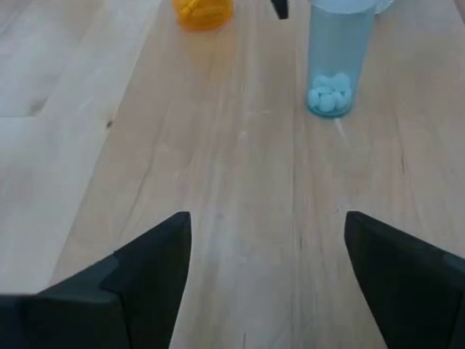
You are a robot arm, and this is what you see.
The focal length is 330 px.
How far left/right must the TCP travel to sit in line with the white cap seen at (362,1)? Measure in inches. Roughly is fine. 1 inch right
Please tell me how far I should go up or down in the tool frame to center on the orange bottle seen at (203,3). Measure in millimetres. 83 millimetres up
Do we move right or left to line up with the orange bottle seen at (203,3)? left
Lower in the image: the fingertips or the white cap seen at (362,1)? the fingertips
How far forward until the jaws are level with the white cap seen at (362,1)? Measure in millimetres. about 20 millimetres
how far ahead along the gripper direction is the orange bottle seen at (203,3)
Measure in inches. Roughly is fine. about 5 inches
